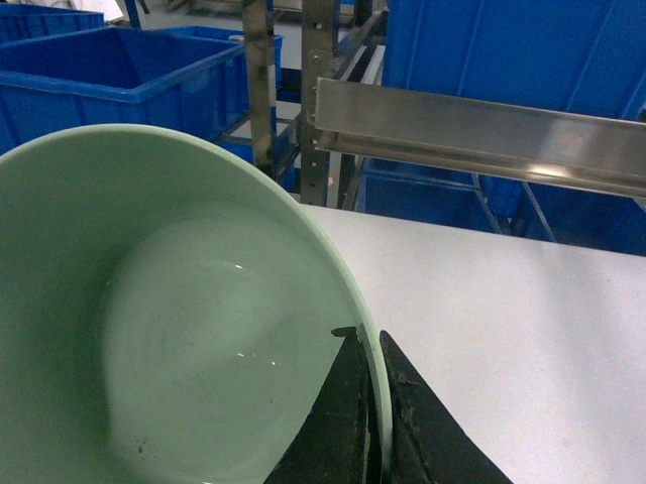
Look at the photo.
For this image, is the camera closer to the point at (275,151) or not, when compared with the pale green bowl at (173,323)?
No.
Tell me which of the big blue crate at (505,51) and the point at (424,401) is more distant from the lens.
Between the big blue crate at (505,51) and the point at (424,401), the greater distance from the camera belongs to the big blue crate at (505,51).
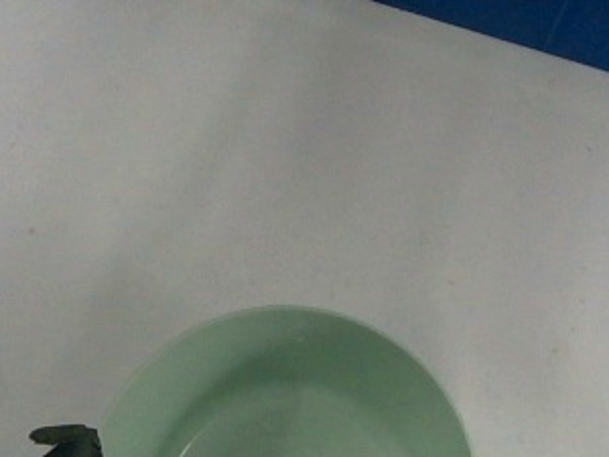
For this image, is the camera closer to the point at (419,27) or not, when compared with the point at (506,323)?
No.
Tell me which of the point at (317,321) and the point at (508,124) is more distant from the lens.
Between the point at (317,321) and the point at (508,124), the greater distance from the camera belongs to the point at (508,124).
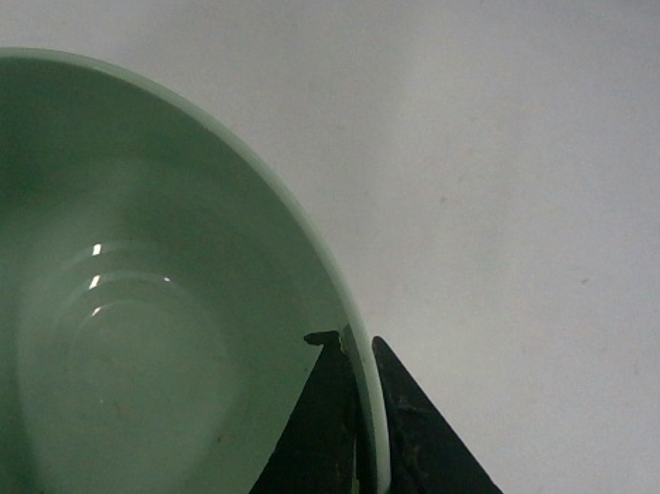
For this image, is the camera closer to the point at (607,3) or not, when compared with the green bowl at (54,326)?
No.
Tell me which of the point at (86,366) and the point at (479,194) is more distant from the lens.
Between the point at (86,366) and the point at (479,194), the greater distance from the camera belongs to the point at (479,194).
